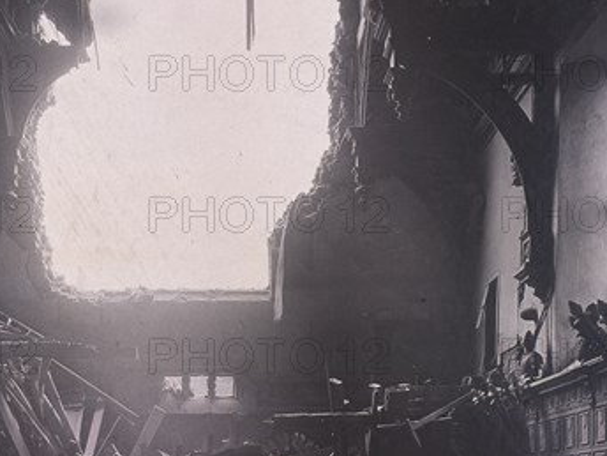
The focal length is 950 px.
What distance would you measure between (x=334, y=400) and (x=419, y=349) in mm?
638

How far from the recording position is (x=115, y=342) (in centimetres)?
608

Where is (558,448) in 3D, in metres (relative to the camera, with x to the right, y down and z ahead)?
(1.55, 1.33, 5.69)

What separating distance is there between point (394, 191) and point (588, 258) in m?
1.32

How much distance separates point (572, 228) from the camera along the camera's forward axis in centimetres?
580

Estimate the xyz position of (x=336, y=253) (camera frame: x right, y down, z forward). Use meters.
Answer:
(0.22, 0.17, 6.27)

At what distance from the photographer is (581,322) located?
5.23m

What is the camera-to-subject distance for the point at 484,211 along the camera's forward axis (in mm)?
6184

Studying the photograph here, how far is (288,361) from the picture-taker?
6094mm

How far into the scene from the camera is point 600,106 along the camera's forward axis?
19.2ft

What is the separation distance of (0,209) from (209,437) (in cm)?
202

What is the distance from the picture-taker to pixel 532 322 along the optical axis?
5.90m

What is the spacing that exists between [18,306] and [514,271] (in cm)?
313

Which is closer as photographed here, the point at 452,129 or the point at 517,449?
the point at 517,449

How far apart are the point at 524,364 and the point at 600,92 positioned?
1749 mm

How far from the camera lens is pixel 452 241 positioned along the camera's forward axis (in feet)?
20.2

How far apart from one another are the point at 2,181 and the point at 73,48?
971mm

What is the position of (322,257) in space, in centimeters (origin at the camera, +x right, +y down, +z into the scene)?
(12, 19, 624)

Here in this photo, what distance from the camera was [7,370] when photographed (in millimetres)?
5981
